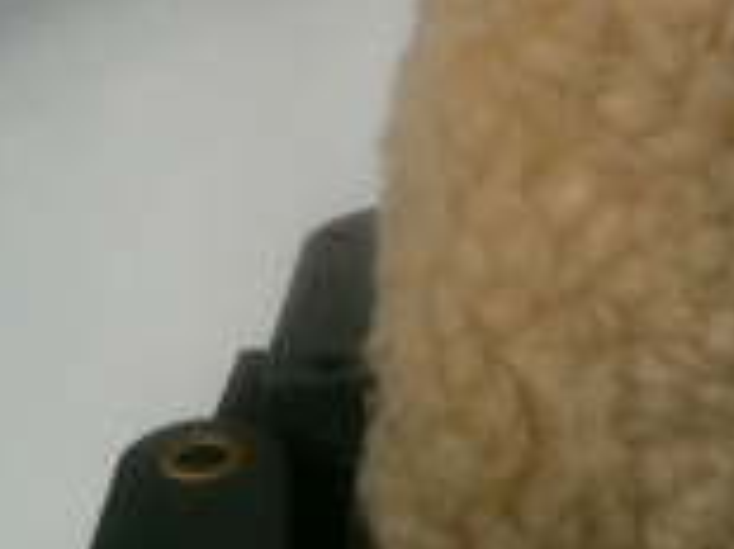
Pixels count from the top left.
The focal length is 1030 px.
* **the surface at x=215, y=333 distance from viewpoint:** 210mm
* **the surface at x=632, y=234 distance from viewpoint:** 70mm
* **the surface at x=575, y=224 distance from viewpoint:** 70mm
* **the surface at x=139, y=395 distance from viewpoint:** 207mm
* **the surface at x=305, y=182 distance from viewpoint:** 225mm
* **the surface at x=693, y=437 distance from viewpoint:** 70mm
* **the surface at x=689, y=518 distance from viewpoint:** 69mm
